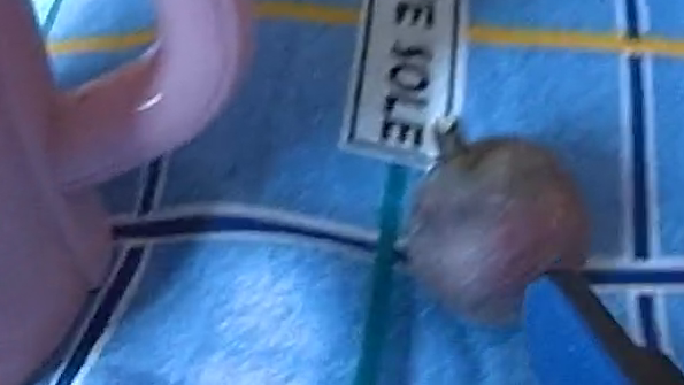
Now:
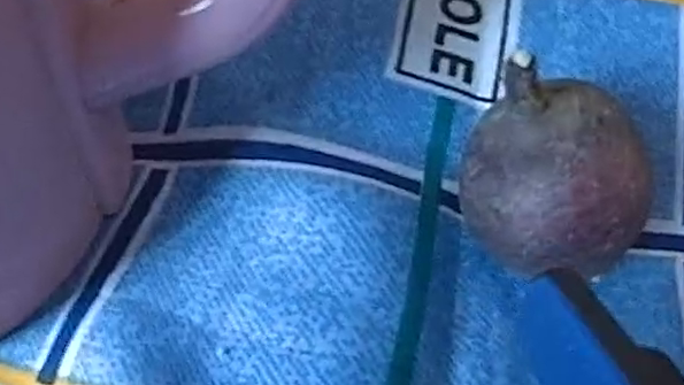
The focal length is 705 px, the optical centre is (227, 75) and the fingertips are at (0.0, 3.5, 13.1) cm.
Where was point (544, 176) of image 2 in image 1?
[476, 227]
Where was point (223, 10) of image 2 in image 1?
[174, 103]
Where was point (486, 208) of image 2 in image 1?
[428, 261]
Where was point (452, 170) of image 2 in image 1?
[404, 228]
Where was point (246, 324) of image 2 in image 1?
[218, 380]
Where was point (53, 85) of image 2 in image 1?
[30, 176]
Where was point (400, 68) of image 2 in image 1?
[352, 138]
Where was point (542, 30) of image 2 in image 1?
[485, 90]
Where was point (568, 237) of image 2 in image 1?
[503, 281]
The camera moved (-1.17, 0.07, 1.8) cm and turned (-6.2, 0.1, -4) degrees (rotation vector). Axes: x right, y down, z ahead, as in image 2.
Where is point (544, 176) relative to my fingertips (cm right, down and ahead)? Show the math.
Same point in image 1: (476, 227)
Lens distortion: too large to triangulate
Depth: about 13.7 cm
Right of the camera: about 6.7 cm
Down from the camera: about 2.1 cm
Offset = (right, down, depth) - fingertips = (6.7, 2.1, 13.7) - (0.0, 3.5, 13.1) = (6.7, -1.4, 0.6) cm
Between the fingers? no
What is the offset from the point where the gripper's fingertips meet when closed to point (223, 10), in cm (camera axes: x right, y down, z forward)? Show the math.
Same point in image 1: (174, 103)
Lens distortion: small
Corrected for the turn = (174, 103) rotated by (6.2, -0.1, 4) degrees = (174, 23)
Disparity in x = 174 - 223 = -49 px
Pixels from centre = 174 - 227 = -53 px
Depth = (focal length * move right - pixels from centre * move ahead) / disparity = (705 * (-1.17) - (-53) * 1.8) / (-49) = (-824.85 - (-95.4)) / (-49) = -729.45 / (-49) = 14.9 cm
Right of the camera = (x - centre x) * depth / focal length = (223 - 227) * 14.9 / 705 = -0.1 cm
Down from the camera = (y - centre y) * depth / focal length = (10 - 75) * 14.9 / 705 = -1.4 cm
Offset = (right, down, depth) - fingertips = (-0.1, -1.4, 14.9) - (0.0, 3.5, 13.1) = (-0.1, -4.9, 1.8) cm
Between the fingers? no
